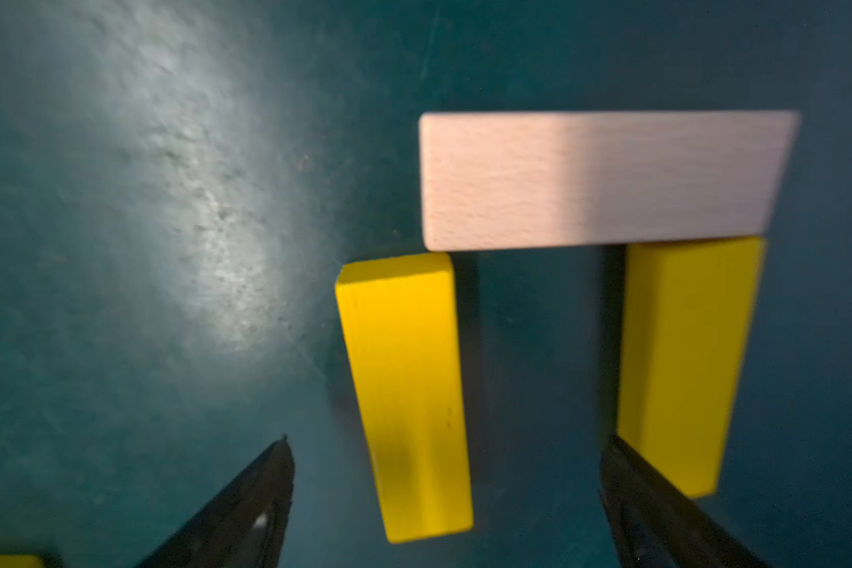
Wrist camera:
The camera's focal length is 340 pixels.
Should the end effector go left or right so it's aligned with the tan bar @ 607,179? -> From what I can see, right.
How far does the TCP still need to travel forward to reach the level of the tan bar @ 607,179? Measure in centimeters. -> 1.8 centimeters or so.
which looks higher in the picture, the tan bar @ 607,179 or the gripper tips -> In the picture, the tan bar @ 607,179 appears higher than the gripper tips.
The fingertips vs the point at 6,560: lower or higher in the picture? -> The fingertips are higher in the picture.
